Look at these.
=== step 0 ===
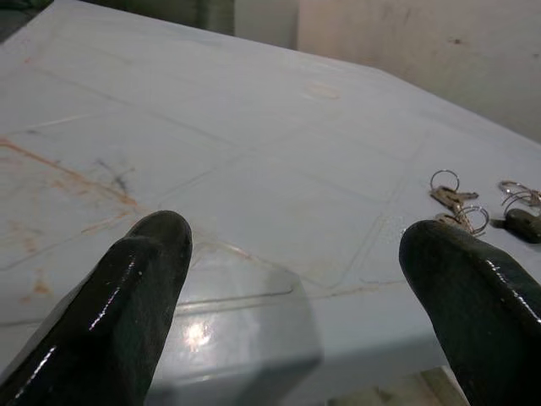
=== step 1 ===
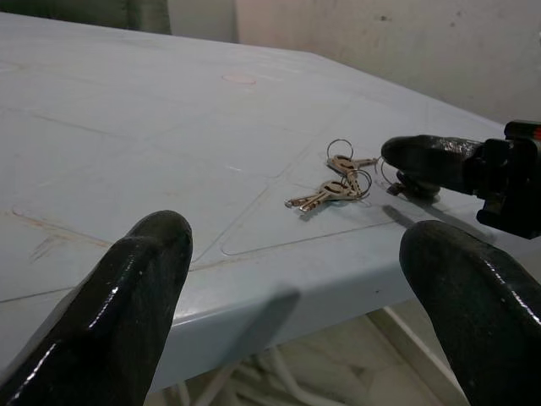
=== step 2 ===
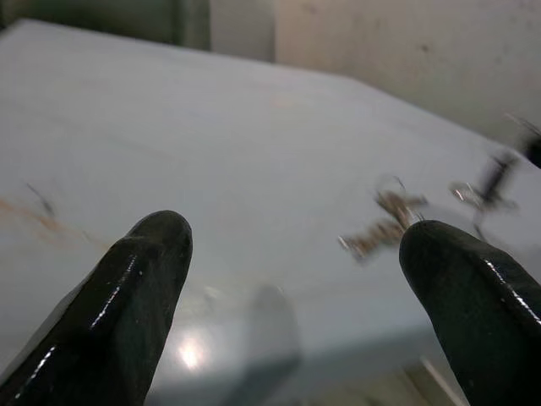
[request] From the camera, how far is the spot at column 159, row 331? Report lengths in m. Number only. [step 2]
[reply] 0.080
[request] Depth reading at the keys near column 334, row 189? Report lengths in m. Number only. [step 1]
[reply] 0.246
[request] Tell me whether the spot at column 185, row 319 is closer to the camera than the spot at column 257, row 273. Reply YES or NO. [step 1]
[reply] YES.
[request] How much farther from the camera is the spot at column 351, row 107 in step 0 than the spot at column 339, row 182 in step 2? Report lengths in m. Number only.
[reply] 0.175
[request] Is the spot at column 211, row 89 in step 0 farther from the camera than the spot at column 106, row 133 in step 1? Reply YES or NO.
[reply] YES.
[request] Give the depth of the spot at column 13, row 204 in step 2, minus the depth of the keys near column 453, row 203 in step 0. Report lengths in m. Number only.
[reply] -0.087
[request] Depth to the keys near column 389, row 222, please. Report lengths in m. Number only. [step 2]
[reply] 0.259
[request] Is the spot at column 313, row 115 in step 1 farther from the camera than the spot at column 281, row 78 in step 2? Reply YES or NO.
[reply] NO.
